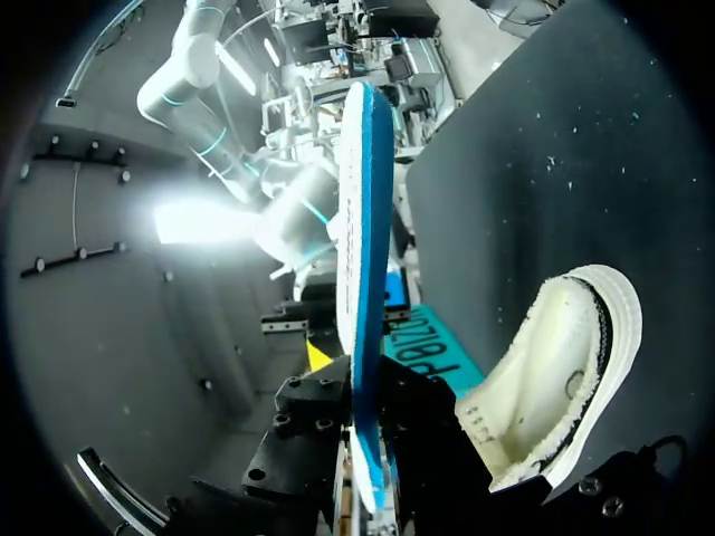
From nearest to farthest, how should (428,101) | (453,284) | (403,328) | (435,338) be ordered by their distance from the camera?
(453,284) < (435,338) < (403,328) < (428,101)

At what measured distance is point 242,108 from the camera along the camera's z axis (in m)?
3.948

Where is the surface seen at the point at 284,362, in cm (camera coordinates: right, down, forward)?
(-180.1, 185.0, 463.1)

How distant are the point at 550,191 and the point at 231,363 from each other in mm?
3700

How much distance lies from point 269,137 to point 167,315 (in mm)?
2435

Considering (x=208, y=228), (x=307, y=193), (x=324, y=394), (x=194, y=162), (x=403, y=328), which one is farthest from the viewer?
(x=194, y=162)

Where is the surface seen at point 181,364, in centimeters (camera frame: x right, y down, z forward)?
(-234.7, 110.9, 212.4)

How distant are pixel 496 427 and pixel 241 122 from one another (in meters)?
6.217

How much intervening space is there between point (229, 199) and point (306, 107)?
9.962 feet

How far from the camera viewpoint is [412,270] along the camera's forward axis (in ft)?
4.540

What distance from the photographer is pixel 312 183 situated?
31.7 centimetres

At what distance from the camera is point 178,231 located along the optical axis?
1.568 meters

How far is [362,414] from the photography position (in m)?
0.087

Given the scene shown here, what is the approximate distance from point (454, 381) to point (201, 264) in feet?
11.292

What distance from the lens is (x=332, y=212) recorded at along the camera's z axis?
34.4 cm

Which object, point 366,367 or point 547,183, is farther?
point 547,183

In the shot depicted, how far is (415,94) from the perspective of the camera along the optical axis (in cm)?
169.5

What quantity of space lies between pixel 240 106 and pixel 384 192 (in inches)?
245.09

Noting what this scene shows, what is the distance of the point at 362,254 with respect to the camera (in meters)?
0.077

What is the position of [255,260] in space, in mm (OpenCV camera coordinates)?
(-2499, -353, 4815)

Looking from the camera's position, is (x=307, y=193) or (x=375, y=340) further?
(x=307, y=193)

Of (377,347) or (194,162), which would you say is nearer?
(377,347)

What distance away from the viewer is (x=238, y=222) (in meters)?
2.753
